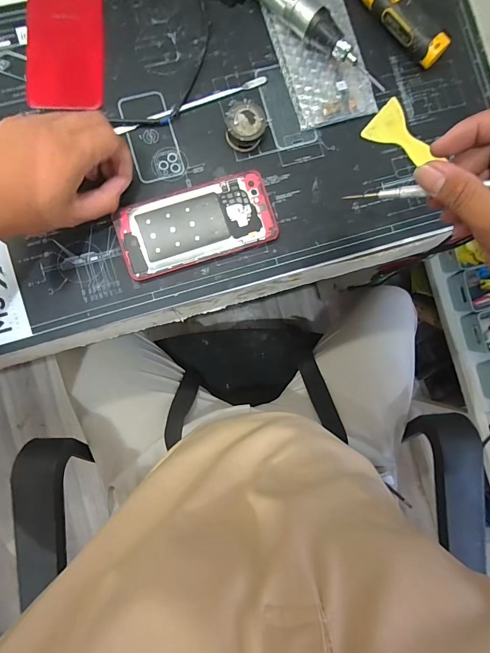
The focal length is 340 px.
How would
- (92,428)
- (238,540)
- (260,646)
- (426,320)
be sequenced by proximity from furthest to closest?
(426,320)
(92,428)
(238,540)
(260,646)

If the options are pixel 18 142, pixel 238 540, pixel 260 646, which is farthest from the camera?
pixel 18 142

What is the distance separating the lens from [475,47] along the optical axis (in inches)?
14.96

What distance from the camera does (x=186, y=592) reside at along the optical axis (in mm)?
180

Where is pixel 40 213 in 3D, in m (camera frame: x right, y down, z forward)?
(-0.158, -0.088, 0.266)

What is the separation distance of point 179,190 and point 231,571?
321mm

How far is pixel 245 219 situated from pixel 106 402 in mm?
333

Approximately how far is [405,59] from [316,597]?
490 millimetres

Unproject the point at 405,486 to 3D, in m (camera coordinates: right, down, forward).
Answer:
(0.300, 0.298, 0.640)

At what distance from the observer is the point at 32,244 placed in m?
0.33

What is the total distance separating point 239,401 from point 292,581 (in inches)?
16.59

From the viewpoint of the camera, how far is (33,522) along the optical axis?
0.41 metres

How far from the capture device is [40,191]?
0.26 meters

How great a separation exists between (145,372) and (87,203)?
0.29 m

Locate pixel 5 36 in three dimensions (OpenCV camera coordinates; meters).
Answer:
(-0.235, -0.285, 0.340)

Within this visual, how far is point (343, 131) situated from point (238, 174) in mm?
124

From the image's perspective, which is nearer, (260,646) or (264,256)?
(260,646)

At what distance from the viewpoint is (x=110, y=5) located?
34.9 cm

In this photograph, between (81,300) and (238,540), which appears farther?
(81,300)

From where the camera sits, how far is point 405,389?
54.2cm

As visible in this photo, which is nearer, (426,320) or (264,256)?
(264,256)

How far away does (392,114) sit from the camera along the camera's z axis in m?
0.37

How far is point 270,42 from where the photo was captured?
0.36m
